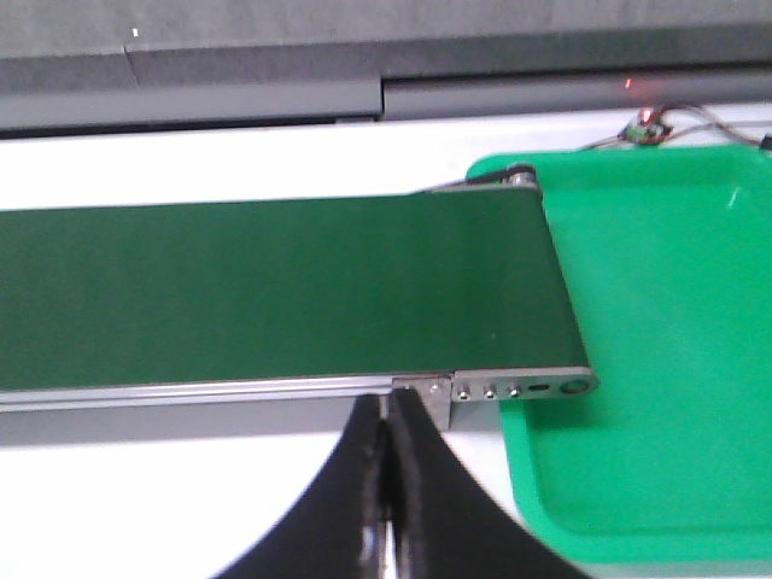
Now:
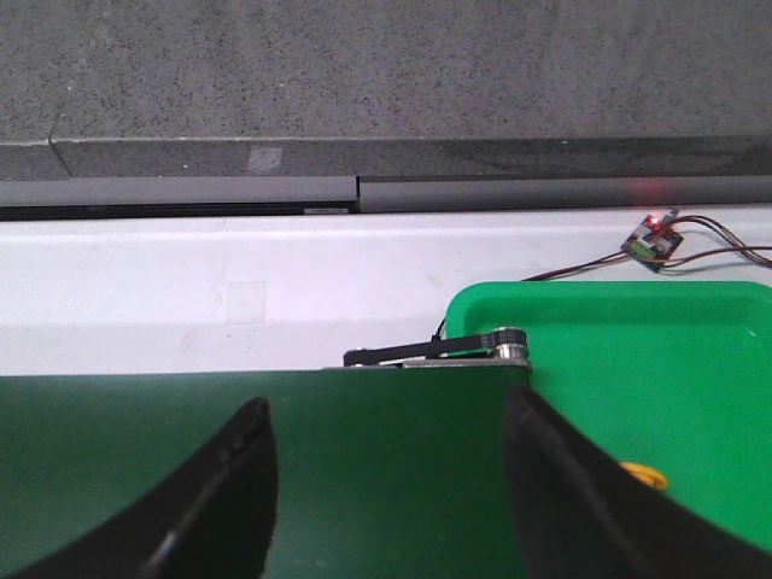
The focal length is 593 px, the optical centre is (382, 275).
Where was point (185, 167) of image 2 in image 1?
[236, 72]
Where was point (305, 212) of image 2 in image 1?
[337, 122]
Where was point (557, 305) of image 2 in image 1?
[562, 172]
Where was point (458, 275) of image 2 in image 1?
[474, 163]
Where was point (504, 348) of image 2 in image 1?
[517, 176]
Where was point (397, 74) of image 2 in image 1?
out of view
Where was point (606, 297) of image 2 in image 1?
[604, 161]
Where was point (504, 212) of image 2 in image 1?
[512, 117]
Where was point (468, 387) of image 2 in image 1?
[486, 207]
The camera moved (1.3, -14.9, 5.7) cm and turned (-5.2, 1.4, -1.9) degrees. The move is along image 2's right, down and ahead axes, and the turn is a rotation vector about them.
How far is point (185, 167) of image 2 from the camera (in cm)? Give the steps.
In image 1: (236, 72)
Lens distortion: small
Without the rotation = (236, 72) rotated by (5.2, -1.4, 1.9) degrees = (223, 3)
Disparity in y = 3 - 167 = -164 px
Pixels from centre = 3 - 275 = -272 px
Depth = (focal length · move down - pixels from centre · move ahead) / disparity = (593 · (-14.9) - (-272) · 5.7) / (-164) = (-8835.7 - (-1550.4)) / (-164) = -7285.3 / (-164) = 44.4 cm
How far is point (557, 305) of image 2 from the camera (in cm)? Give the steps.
In image 1: (562, 172)
Lens distortion: small
Without the rotation = (562, 172) rotated by (5.2, -1.4, 1.9) degrees = (554, 122)
Disparity in y = 122 - 305 = -183 px
Pixels from centre = 122 - 275 = -153 px
Depth = (focal length · move down - pixels from centre · move ahead) / disparity = (593 · (-14.9) - (-153) · 5.7) / (-183) = (-8835.7 - (-872.1)) / (-183) = -7963.6 / (-183) = 43.5 cm
